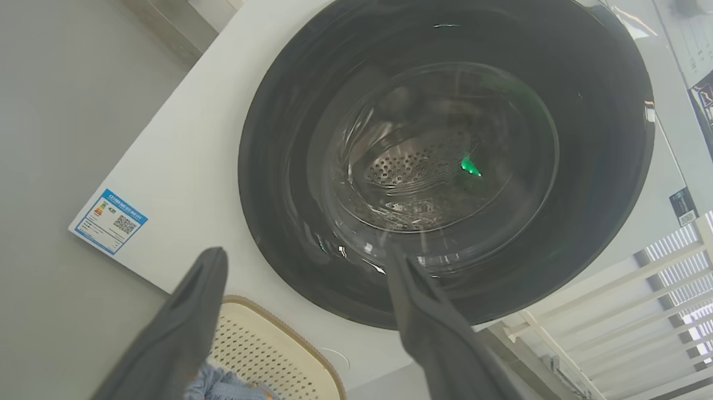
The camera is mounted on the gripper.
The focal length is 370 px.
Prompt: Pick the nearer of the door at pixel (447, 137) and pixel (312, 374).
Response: The door at pixel (447, 137)

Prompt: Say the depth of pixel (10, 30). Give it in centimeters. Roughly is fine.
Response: Approx. 66 cm

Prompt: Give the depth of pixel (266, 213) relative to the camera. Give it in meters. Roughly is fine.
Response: Approx. 0.46 m

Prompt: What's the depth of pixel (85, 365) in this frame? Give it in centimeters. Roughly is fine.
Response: Approx. 43 cm

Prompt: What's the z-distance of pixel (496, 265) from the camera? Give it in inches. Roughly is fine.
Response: Approx. 22 in

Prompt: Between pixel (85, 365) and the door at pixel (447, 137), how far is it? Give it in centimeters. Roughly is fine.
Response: Approx. 57 cm

